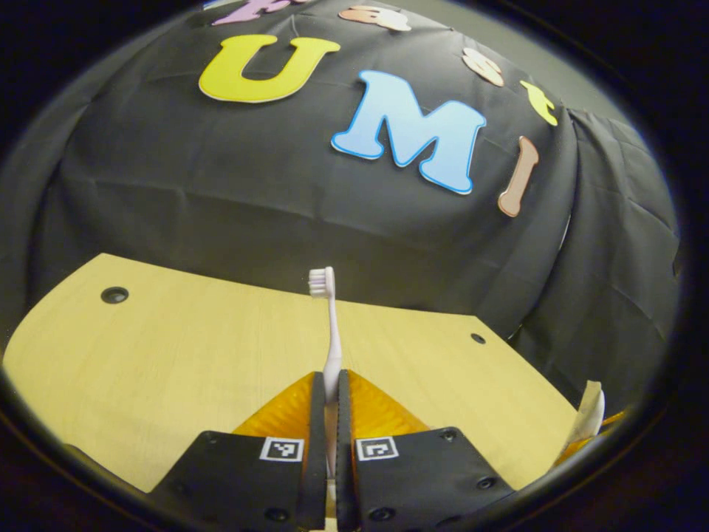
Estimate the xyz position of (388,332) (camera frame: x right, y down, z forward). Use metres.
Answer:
(0.080, 0.171, 0.520)

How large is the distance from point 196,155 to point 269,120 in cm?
18.6

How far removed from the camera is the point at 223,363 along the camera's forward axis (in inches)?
10.61

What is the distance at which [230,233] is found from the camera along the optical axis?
47.7 centimetres

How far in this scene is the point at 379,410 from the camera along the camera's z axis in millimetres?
86

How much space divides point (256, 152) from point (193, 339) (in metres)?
0.438

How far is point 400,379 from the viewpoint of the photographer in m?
0.368

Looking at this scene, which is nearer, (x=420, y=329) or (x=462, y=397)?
(x=462, y=397)

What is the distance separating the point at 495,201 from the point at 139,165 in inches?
39.18

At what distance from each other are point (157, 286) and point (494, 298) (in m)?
1.037

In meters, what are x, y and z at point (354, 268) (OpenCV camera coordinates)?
(-0.001, 0.007, 0.600)

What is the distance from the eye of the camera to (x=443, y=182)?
0.577 m

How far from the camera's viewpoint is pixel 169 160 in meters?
0.359

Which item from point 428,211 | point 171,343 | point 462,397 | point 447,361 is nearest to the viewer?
point 171,343

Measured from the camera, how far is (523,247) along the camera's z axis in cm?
69.2

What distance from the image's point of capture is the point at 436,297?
74.2 cm

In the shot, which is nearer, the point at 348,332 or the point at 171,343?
the point at 171,343

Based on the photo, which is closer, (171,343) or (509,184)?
(171,343)

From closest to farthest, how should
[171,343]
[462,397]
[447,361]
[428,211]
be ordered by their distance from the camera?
[171,343]
[462,397]
[447,361]
[428,211]

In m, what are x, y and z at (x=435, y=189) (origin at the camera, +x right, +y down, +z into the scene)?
(0.223, -0.232, 0.584)

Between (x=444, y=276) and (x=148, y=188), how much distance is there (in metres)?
0.870

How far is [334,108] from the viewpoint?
1.429 ft

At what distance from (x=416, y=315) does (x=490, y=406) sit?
382mm
